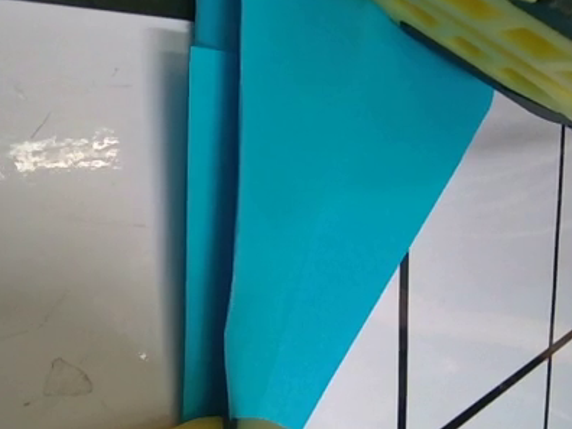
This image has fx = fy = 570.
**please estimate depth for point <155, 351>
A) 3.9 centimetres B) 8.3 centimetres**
B

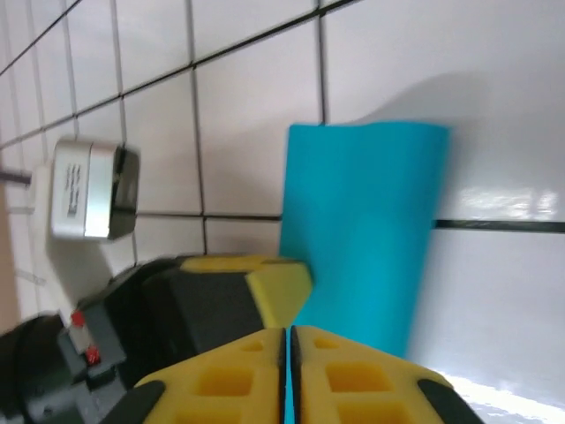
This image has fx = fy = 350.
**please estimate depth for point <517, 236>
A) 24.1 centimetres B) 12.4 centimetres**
B

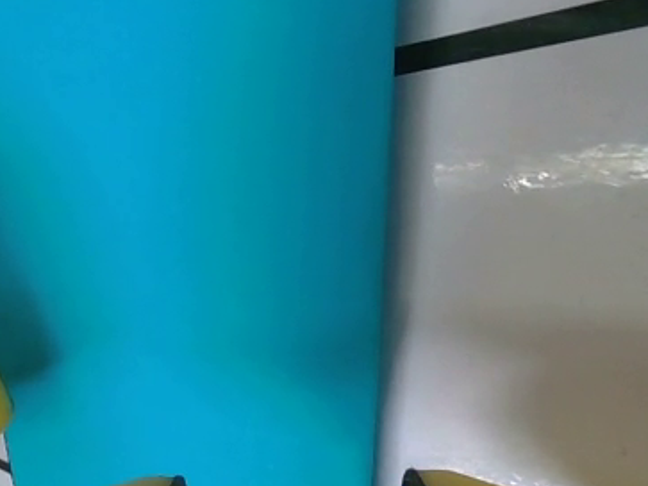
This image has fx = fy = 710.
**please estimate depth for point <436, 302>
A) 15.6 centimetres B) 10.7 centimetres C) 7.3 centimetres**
B

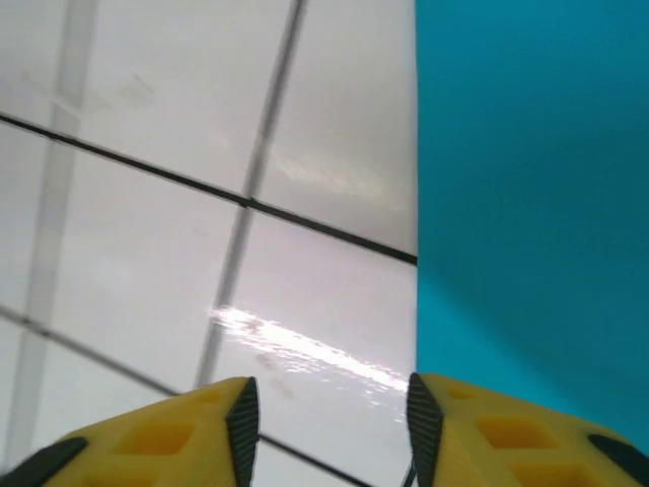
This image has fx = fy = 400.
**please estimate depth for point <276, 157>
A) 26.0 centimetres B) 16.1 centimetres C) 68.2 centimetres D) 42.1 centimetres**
B

